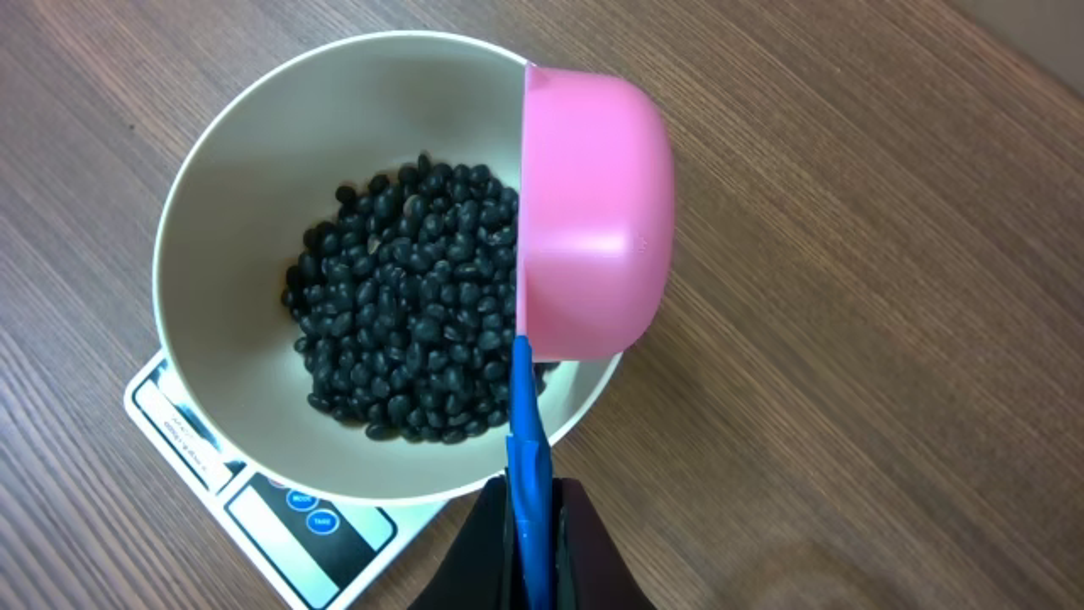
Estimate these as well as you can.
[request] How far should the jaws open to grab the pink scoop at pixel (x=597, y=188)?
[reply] Approx. 37 mm
